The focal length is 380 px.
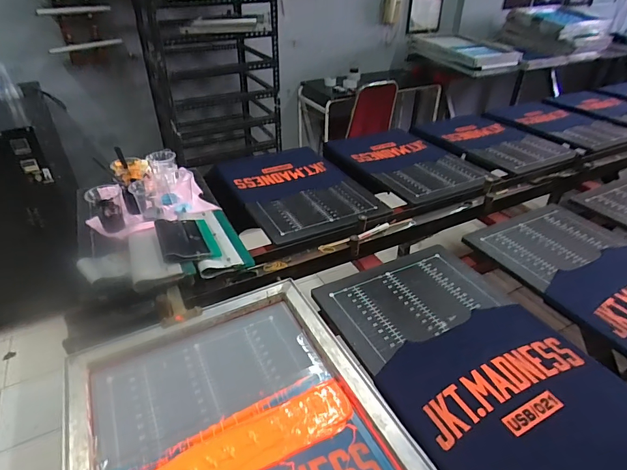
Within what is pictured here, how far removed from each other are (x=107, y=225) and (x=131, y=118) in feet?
4.374

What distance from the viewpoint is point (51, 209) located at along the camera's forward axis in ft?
5.167

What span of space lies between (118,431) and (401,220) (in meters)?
0.826

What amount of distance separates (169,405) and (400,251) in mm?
1493

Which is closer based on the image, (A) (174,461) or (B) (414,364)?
(A) (174,461)

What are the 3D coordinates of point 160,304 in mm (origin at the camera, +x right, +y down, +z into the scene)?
(-314, 143, 791)

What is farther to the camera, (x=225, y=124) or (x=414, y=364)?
(x=225, y=124)

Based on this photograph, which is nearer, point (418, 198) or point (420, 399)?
point (420, 399)

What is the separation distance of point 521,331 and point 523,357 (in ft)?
0.251

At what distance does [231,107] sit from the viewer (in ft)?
7.883

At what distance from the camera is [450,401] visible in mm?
662

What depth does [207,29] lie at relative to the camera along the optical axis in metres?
1.686

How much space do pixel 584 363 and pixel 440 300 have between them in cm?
28.1

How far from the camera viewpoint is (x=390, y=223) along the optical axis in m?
1.090

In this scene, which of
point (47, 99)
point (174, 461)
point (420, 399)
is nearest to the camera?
point (174, 461)

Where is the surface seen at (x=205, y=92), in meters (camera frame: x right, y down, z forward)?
(-0.629, -0.830, 2.242)

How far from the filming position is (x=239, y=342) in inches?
30.22

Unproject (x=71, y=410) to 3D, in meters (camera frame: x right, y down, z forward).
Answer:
(-0.395, 0.287, 0.628)

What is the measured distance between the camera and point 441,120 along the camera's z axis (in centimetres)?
263.1

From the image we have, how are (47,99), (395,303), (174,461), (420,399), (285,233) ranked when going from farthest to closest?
1. (47,99)
2. (285,233)
3. (395,303)
4. (420,399)
5. (174,461)

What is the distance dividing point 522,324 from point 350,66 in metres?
2.270

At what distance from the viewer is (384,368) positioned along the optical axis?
71.2 cm

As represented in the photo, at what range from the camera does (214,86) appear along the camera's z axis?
2.251m
